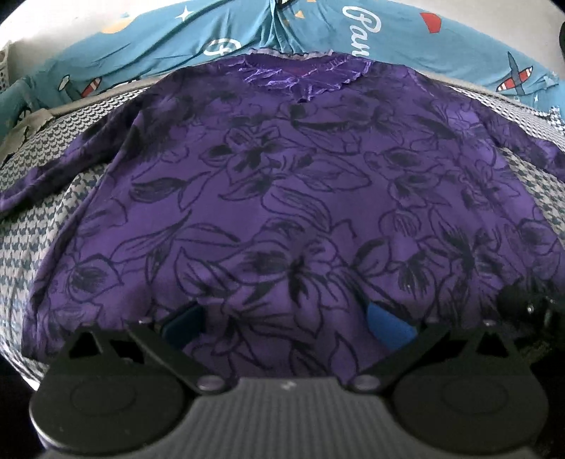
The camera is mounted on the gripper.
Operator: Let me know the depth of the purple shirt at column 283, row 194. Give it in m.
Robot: 0.206 m
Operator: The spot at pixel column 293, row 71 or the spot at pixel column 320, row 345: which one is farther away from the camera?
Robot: the spot at pixel column 293, row 71
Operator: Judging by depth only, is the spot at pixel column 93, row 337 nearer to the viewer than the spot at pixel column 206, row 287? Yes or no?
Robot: yes
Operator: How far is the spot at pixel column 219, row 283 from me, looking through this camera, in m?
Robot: 0.162 m
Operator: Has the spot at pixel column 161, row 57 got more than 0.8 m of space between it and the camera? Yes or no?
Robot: no
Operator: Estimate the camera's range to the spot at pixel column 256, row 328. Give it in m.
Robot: 0.148 m
